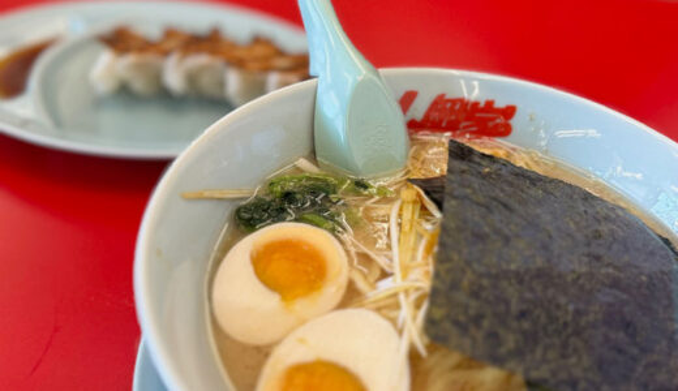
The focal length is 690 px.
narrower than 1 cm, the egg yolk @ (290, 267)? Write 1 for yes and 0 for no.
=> 0
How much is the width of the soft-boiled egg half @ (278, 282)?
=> 3.7 cm
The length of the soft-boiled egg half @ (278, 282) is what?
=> 5.2 cm
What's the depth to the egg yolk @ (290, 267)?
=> 24.8 cm
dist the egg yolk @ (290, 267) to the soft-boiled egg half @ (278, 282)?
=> 0.7 cm
